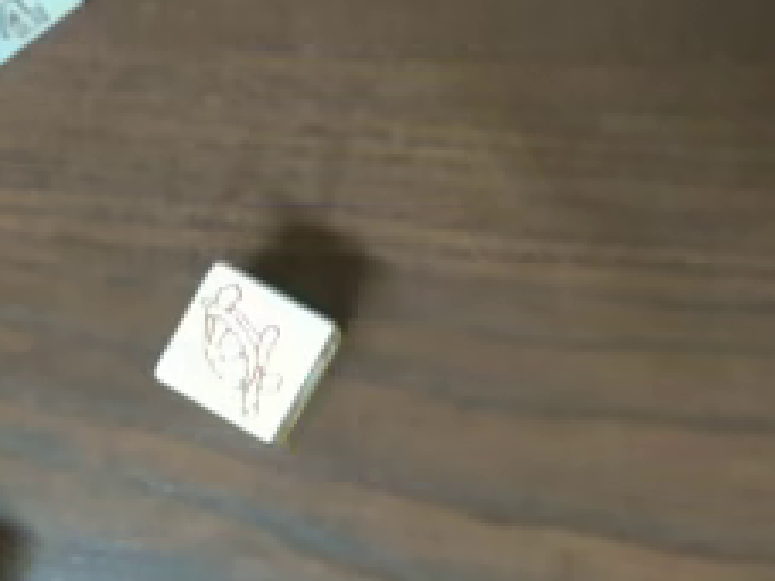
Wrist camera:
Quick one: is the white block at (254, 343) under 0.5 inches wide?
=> no
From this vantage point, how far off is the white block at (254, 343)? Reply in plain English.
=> 9.5 inches or so.
